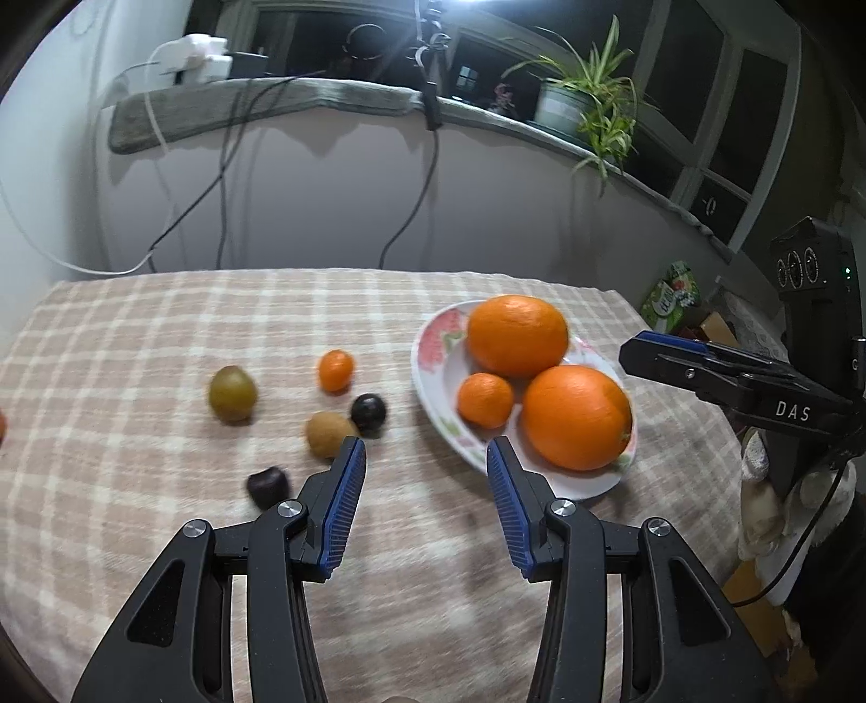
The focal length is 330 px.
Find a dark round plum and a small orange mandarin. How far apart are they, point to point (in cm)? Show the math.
Dark round plum: at (368, 412), depth ~ 18.9 cm
Small orange mandarin: at (336, 369), depth ~ 20.6 cm
Gap in the image plane ~ 3.4 cm
Depth gap = 20.6 - 18.9 = 1.7 cm
Distance = sqrt(gap in the image plane**2 + depth gap**2) = sqrt(3.4**2 + 1.7**2) = 3.8 cm
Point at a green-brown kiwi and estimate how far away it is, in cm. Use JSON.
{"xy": [231, 393], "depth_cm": 16.5}
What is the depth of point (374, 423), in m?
0.191
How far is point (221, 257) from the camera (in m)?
0.414
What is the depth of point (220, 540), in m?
0.065
